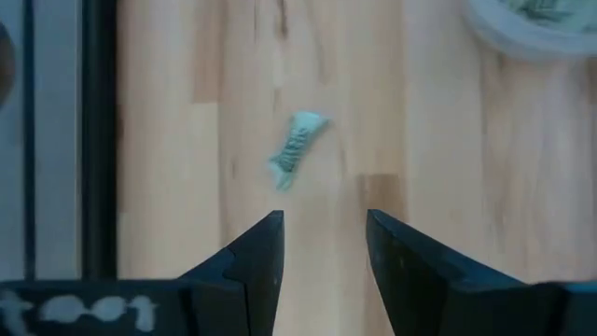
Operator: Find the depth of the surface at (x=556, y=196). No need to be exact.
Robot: 167 mm
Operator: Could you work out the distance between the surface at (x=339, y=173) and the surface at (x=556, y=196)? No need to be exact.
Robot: 123 mm
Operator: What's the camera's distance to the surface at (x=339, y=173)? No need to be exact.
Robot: 200 mm
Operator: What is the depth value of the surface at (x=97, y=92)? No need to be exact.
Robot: 239 mm
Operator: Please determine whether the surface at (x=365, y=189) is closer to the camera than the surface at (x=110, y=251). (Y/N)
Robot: Y
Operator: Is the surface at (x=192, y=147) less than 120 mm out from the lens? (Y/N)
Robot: N
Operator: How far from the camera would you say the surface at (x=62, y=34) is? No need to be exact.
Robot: 250 mm
